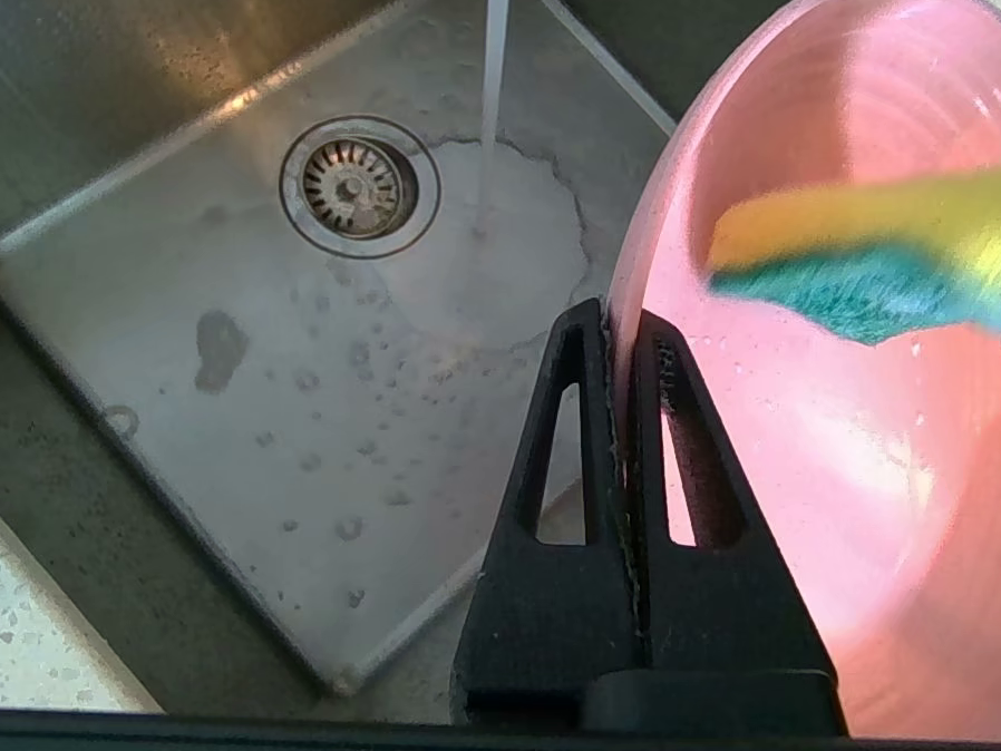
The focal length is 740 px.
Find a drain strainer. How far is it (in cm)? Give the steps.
Location: (359, 186)
Edge pixels: (280, 187), (438, 187)
Apparent size = 438 - 280 = 158 px
Physical size: about 11.6 cm
Depth = focal length * physical size / apparent size = 740 * 11.6 / 158 = 54.3 cm
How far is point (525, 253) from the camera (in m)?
0.561
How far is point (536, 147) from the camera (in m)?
0.587
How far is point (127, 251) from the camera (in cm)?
50.7
